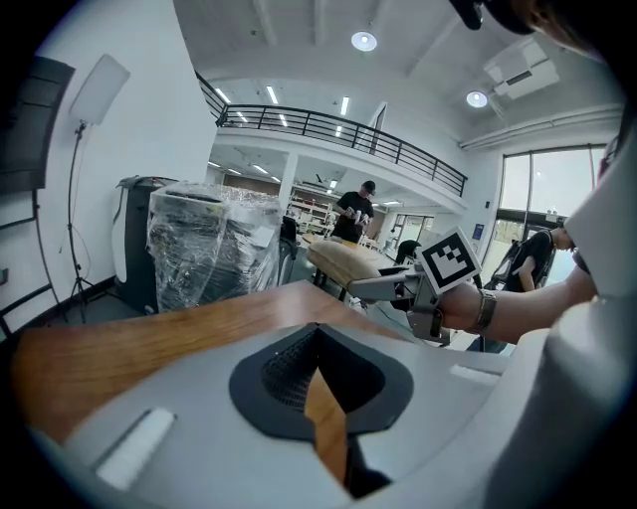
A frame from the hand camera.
### For my depth test, please say which of the spot at column 410, row 150 and the spot at column 242, row 281 is the farther object. Answer in a sentence.
Between the spot at column 410, row 150 and the spot at column 242, row 281, the greater distance from the camera belongs to the spot at column 410, row 150.

### Can you see whether the spot at column 412, row 145 or the spot at column 366, row 118 is farther from the camera? Answer in a sentence.
Between the spot at column 366, row 118 and the spot at column 412, row 145, the one that lies farther from the camera is the spot at column 366, row 118.

### How much larger is the depth of the spot at column 214, row 274 than that of the spot at column 258, row 309? Round it. Answer in a sentence.
How much farther the spot at column 214, row 274 is than the spot at column 258, row 309 from the camera: 9 cm.

### What's the distance from my viewpoint to the spot at column 445, row 220? Round it. Answer in a sentence.
From the viewpoint of this photo, the spot at column 445, row 220 is 406 cm away.

### Measure the straight-line distance from the spot at column 258, row 309 to the spot at column 366, row 118. Round it. Answer in a sentence.
A string stretched from the spot at column 258, row 309 to the spot at column 366, row 118 would measure 591 cm.

